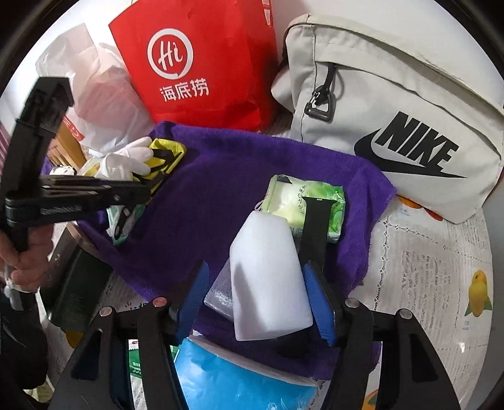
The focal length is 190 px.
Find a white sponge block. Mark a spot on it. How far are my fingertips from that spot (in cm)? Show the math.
Where the fingertips would meet: at (257, 267), depth ≈ 12.9 cm
White sponge block: at (270, 298), depth ≈ 10.5 cm
Forward = object depth - fingertip depth = 10.5 - 12.9 = -2.4 cm
Right of the fingertips ≈ 0.7 cm
Down from the fingertips ≈ 1.2 cm
Total distance = sqrt(forward^2 + right^2 + down^2) = sqrt((-2.4)^2 + 0.7^2 + 1.2^2) = 2.8 cm
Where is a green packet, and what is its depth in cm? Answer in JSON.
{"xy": [284, 201], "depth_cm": 17.2}
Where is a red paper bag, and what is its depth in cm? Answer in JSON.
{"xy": [202, 63], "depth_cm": 18.7}
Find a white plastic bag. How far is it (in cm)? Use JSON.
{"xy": [109, 114], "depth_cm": 25.3}
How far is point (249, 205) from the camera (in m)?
0.208
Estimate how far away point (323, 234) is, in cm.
15.6
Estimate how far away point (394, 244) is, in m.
0.163
